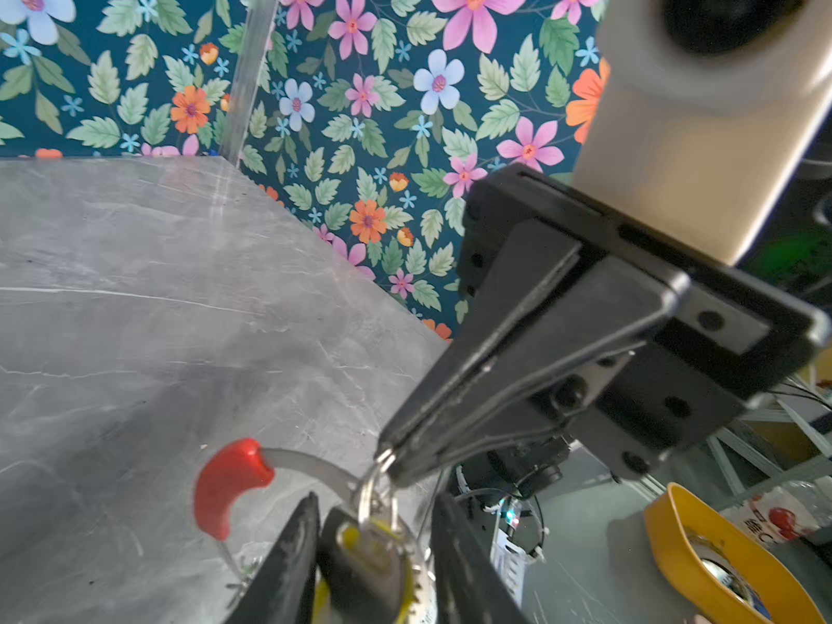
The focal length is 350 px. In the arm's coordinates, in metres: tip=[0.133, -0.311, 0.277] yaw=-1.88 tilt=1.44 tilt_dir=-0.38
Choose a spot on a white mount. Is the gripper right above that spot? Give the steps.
White mount: at (683, 135)
Where the gripper would land: (375, 517)
Offset right in the picture ≈ 0.033 m
Offset up in the picture ≈ 0.046 m
Picture right, in the arm's axes = (cos(yaw), sin(yaw)) = (cos(-1.88), sin(-1.88)) = (-0.304, -0.953)
Picture up, in the arm's axes = (-sin(yaw), cos(yaw)) = (0.953, -0.304)
Move = offset right * picture right + offset up * picture up = 0.033 * (-0.304, -0.953) + 0.046 * (0.953, -0.304) = (0.034, -0.045) m
Target = tip + move = (0.133, -0.311) + (0.034, -0.045) = (0.167, -0.356) m
Distance to move = sqrt(0.034^2 + (-0.045)^2) = 0.056 m
Lined up (within 0.02 m)? 0.056 >= 0.02, so no
